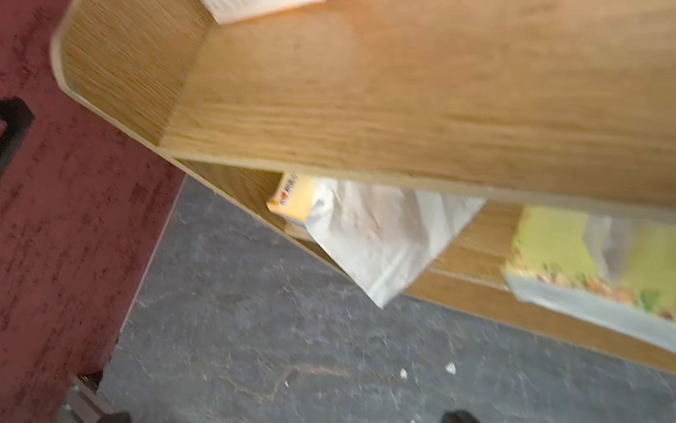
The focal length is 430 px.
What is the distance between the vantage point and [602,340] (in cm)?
39.3

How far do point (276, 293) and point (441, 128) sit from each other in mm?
438

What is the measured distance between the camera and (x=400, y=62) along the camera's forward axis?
0.649 feet

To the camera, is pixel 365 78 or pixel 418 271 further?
pixel 418 271

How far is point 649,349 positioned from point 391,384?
22.0 centimetres

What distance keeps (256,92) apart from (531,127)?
14.1cm

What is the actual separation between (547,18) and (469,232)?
6.44 inches

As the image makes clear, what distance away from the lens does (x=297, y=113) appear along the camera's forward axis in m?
0.22

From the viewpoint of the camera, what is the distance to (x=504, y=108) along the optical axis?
0.17m

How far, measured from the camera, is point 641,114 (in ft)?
0.48

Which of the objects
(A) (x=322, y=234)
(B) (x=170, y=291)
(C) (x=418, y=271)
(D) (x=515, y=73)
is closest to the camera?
(D) (x=515, y=73)

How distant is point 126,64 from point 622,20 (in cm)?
23.5

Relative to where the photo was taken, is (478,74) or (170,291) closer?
(478,74)

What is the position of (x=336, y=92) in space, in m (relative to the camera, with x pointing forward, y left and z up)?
(0.210, 0.002, 0.054)

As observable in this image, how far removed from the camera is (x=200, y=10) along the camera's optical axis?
0.27m

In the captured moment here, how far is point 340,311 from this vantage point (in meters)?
0.53

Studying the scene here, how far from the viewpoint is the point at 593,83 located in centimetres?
15.7

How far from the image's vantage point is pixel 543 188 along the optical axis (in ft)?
0.50

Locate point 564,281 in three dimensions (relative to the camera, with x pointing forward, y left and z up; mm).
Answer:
(231, -109, -32)

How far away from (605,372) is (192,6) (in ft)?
1.40

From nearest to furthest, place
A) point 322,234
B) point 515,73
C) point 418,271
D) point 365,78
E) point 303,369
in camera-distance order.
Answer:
point 515,73
point 365,78
point 322,234
point 418,271
point 303,369

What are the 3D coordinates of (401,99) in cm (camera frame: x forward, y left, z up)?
(19.1, -2.6, 4.6)
